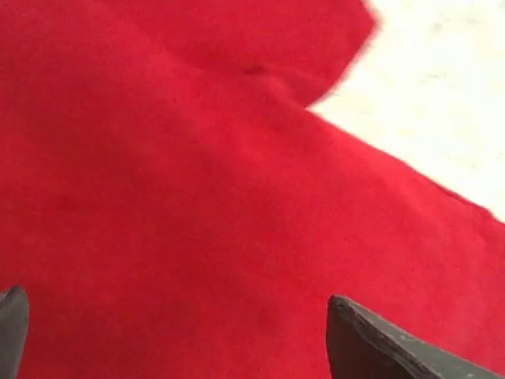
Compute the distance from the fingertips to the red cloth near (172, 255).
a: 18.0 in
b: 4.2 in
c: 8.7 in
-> b
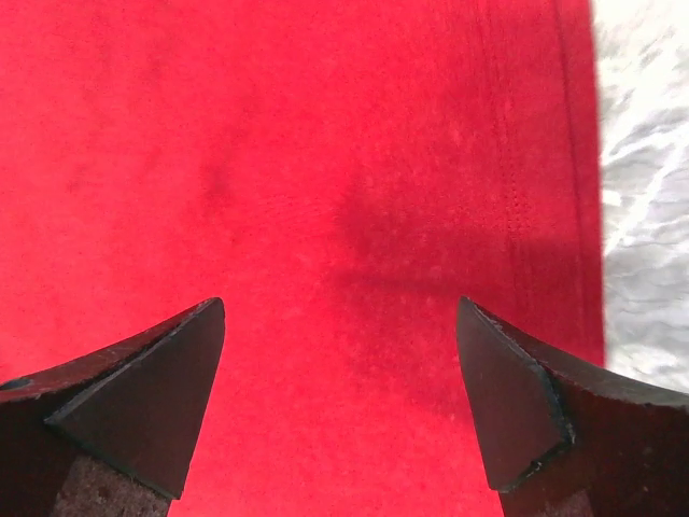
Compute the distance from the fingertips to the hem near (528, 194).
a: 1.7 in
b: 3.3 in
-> b
